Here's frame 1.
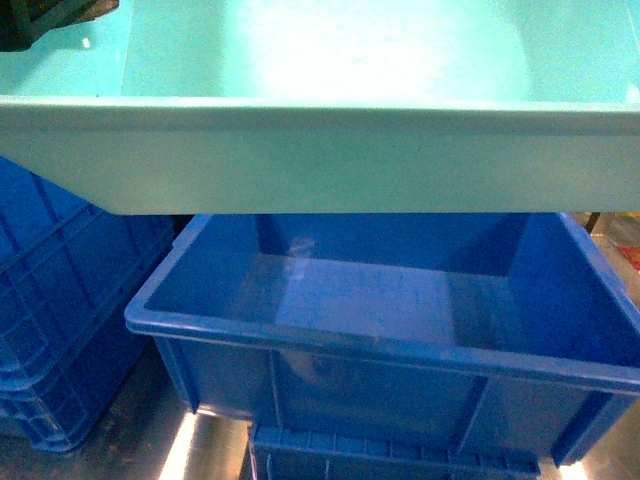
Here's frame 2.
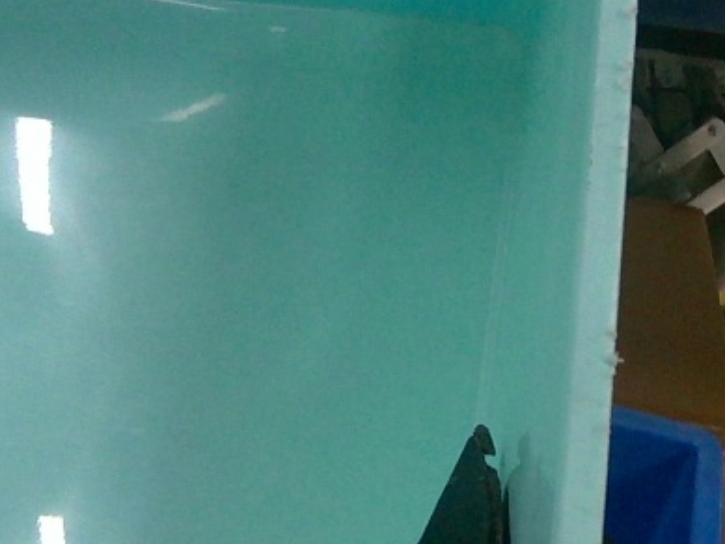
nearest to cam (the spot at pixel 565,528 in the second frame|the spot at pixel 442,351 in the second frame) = the spot at pixel 565,528 in the second frame
